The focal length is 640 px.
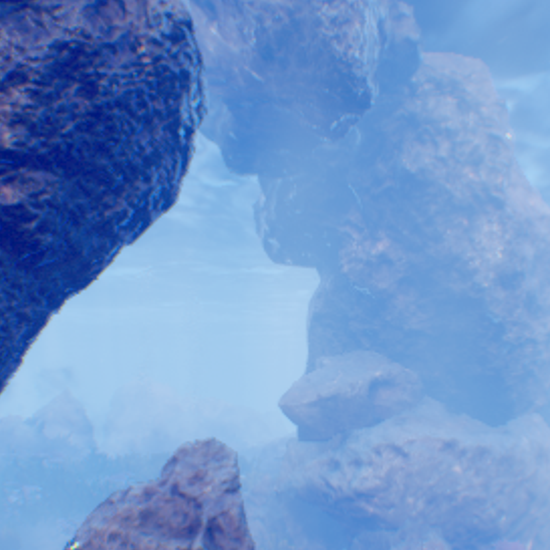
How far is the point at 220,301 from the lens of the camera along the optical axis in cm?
5603

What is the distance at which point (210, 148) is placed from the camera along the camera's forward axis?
75.7ft

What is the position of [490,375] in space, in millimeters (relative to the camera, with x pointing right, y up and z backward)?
(5953, -2793, -16955)

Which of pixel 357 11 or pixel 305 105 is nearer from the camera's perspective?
pixel 357 11

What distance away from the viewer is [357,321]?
17.9 m

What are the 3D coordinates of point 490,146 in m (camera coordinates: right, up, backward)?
(5.37, 3.11, -15.79)

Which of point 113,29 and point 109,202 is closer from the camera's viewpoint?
point 113,29

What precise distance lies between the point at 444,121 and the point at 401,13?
2.61 m

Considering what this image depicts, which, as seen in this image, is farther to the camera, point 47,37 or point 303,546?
point 303,546

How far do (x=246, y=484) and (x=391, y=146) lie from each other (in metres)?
11.0

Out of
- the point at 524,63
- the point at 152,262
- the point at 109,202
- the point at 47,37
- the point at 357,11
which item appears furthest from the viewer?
the point at 152,262

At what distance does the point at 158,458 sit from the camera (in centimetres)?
2183

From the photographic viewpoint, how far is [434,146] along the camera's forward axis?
15.7m

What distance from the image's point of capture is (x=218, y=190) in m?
27.4

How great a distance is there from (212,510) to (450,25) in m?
12.9

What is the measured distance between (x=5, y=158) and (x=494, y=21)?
42.7 ft

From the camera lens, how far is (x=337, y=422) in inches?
629

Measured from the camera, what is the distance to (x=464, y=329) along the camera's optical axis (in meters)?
16.7

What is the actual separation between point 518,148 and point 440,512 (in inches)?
526

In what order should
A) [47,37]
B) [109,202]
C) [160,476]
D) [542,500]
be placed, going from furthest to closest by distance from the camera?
[542,500] → [160,476] → [109,202] → [47,37]

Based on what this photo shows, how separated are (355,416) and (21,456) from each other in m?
12.8

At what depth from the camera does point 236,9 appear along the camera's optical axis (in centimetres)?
1116

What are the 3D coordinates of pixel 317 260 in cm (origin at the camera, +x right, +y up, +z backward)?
(134, 34, -1914)
